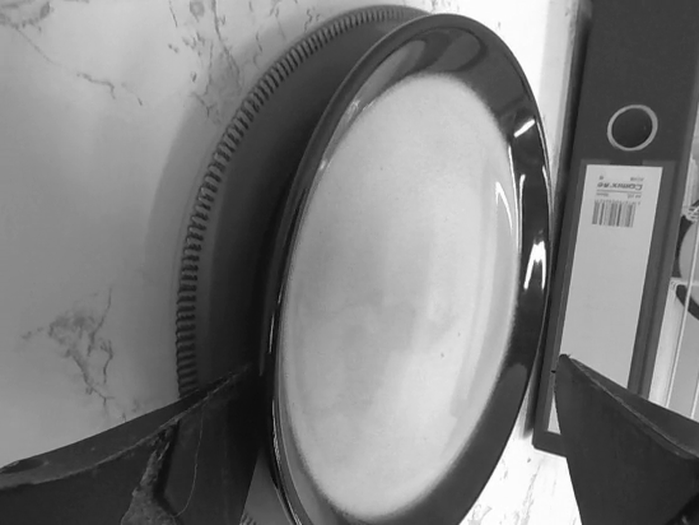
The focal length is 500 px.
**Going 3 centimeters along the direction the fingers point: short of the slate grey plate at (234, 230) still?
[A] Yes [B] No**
B

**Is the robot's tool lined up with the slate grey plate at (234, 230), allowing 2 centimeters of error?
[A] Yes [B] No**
B

